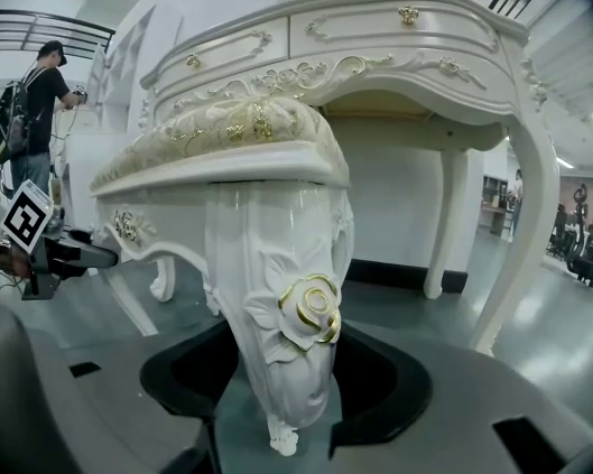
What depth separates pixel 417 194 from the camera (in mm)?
547

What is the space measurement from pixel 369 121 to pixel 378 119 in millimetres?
30

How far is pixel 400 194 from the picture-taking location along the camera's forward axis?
57.0 cm

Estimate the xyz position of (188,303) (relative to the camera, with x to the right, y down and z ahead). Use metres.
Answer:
(-0.377, 0.235, 0.515)

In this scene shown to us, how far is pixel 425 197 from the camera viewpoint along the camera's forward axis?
541 millimetres

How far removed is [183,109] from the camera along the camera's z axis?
0.267m

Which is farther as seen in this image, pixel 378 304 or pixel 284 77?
pixel 378 304

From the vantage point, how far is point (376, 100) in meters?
0.357

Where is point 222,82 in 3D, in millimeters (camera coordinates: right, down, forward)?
(-141, -300, 242)

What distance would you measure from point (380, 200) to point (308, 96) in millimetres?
490

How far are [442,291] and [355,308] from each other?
0.390 meters

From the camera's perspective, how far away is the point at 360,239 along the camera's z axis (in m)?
0.680

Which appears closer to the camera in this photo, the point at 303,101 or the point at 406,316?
the point at 303,101

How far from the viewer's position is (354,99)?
0.368 m

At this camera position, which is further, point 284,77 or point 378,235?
point 378,235

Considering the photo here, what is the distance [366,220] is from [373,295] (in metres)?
0.301

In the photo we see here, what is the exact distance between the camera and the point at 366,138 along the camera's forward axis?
19.16 inches

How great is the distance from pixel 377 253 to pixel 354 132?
0.474 meters

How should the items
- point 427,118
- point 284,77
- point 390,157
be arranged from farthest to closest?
point 390,157
point 427,118
point 284,77

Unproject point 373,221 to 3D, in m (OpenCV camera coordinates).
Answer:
(0.305, -0.061, 0.638)

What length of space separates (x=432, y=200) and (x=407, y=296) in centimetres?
38.2

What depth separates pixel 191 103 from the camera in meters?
0.262

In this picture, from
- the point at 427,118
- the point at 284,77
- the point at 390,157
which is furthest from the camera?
the point at 390,157
